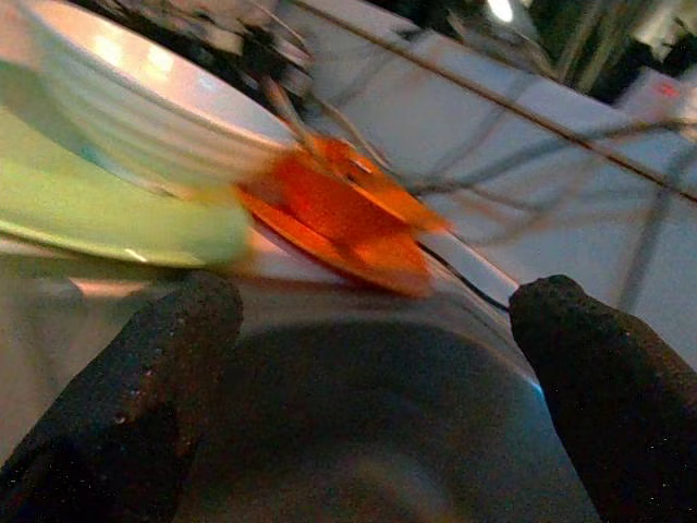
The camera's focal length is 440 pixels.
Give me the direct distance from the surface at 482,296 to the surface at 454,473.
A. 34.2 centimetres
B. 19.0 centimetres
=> B. 19.0 centimetres
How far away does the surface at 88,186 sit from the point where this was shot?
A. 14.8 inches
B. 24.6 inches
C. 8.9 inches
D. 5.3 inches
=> C. 8.9 inches
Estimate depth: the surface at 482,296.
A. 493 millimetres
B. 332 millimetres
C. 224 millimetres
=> A. 493 millimetres
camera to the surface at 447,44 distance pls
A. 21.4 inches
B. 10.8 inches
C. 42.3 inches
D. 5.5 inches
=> A. 21.4 inches
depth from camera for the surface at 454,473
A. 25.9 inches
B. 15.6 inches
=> B. 15.6 inches
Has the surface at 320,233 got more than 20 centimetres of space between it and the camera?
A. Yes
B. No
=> A. Yes
